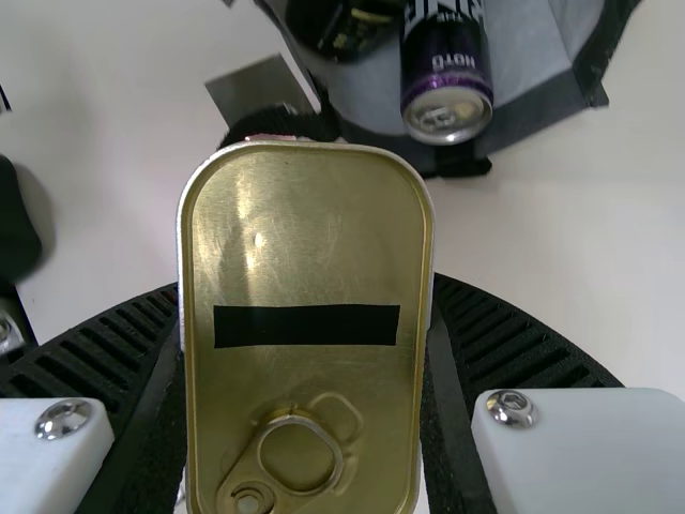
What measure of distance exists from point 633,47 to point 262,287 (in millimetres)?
394

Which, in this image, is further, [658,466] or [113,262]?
[113,262]

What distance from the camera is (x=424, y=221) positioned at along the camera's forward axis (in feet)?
0.307

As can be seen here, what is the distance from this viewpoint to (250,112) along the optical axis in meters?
0.294

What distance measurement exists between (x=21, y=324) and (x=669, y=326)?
0.413 metres

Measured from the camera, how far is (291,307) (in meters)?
0.092

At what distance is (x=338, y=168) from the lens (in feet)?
0.297

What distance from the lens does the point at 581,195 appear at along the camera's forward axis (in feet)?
0.983

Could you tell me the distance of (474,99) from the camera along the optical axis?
244 millimetres

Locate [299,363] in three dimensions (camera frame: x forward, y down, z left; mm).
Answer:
(94, 24, 10)

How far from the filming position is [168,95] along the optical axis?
0.294 meters

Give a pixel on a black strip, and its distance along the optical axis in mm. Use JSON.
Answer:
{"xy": [306, 326], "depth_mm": 93}

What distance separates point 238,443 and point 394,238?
0.057 metres

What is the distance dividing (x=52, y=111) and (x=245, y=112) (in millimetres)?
131

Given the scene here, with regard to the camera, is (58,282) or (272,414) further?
(58,282)

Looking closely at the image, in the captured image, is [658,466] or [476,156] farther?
[476,156]

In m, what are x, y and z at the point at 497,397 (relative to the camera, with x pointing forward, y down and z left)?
(0.065, 0.022, -0.024)

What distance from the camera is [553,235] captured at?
0.952ft
